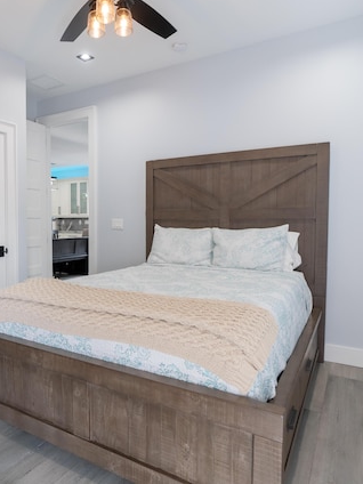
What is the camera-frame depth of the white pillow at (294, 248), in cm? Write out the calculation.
Opposite edges: (294, 231), (294, 269)
Physical span across the line of sight ≈ 31.9 cm
Span in the image = 269 − 231 = 38 px
Focal length ≈ 360 px
Depth = focal length × physical span ÷ span in the image = 360 × 31.9 ÷ 38 = 302.2 cm
